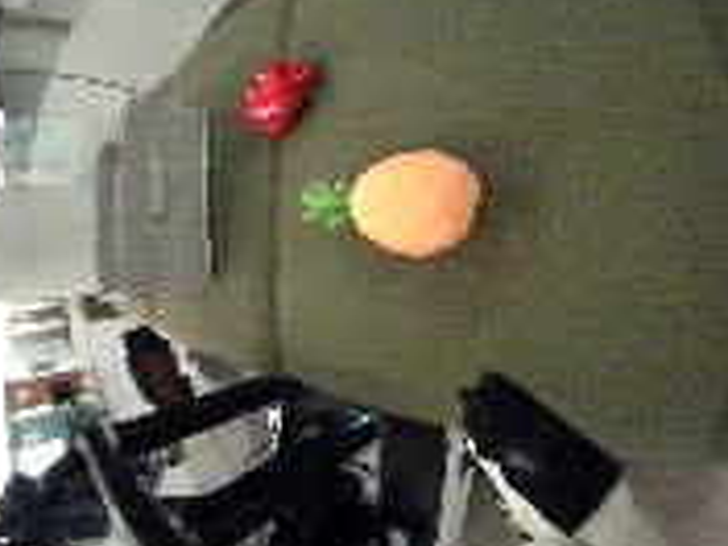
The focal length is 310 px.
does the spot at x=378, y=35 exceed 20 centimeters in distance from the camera yes
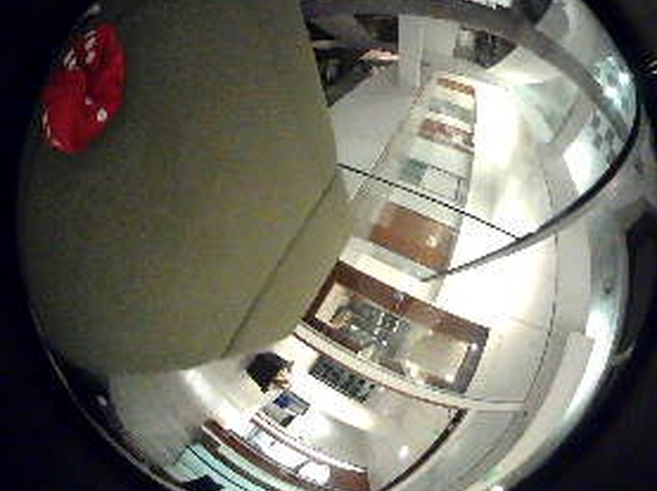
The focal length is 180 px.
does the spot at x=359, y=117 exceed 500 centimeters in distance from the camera no
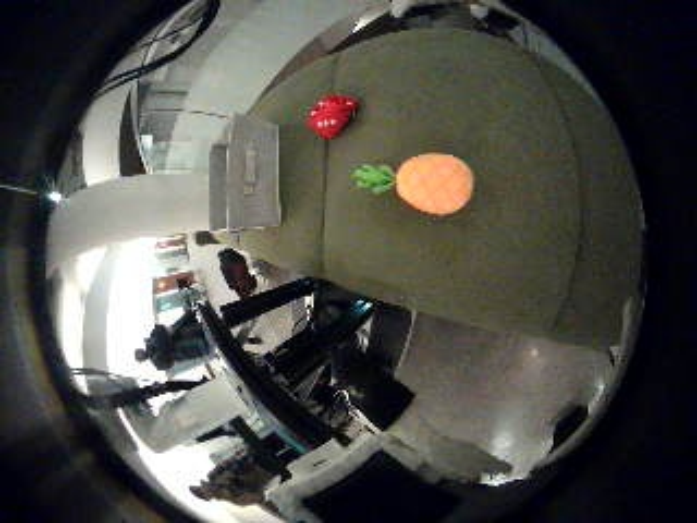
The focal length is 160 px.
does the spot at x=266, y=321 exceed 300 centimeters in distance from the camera no
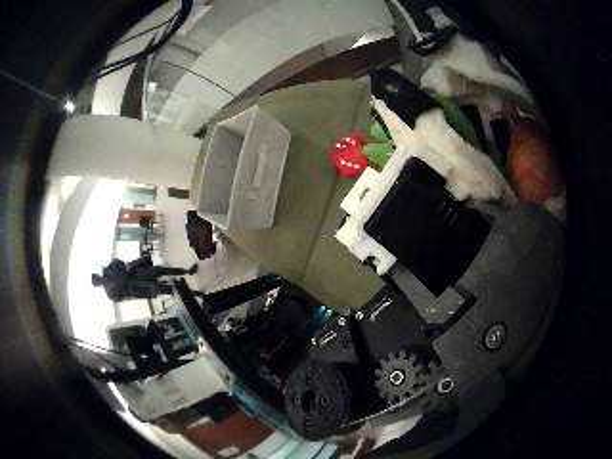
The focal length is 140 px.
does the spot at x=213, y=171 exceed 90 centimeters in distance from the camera no
